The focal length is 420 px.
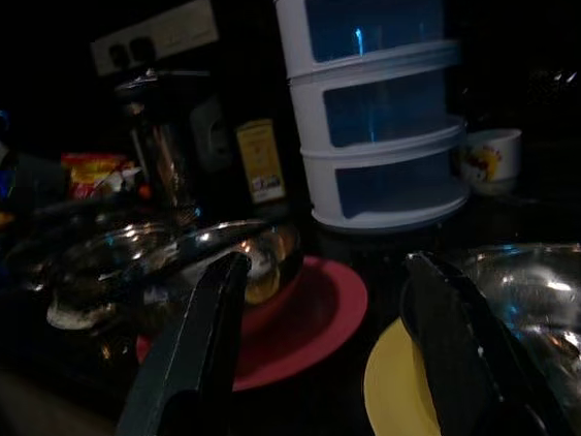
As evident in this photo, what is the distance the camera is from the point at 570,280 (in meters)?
0.257

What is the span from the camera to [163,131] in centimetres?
67.5

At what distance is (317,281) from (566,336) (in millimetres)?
231

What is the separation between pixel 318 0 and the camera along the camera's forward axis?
48.7 centimetres

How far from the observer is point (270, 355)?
0.329 meters

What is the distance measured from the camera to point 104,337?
0.436 m

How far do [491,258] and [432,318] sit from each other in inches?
8.65

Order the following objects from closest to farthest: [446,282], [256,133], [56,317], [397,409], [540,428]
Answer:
[540,428] → [446,282] → [397,409] → [56,317] → [256,133]

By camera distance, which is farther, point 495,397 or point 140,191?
point 140,191

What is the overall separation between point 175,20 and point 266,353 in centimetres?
75.9

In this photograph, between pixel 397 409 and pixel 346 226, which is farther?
pixel 346 226

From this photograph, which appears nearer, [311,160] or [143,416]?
[143,416]

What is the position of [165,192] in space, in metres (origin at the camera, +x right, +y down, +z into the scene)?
(-0.215, -0.044, 0.730)

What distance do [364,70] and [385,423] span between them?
374 millimetres

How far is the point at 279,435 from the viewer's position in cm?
27.2

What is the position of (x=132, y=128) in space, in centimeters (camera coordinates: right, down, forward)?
(-25.0, -14.2, 67.2)

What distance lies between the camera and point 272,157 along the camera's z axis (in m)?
0.773

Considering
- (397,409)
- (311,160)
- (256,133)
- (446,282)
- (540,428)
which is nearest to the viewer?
(540,428)

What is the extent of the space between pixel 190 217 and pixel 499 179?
47.4cm

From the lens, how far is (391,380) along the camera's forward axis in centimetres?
27.6

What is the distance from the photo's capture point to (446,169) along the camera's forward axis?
0.633 m

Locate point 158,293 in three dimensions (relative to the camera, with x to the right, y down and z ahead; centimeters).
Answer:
(-10.7, 6.2, 34.5)

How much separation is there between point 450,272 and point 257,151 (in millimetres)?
696
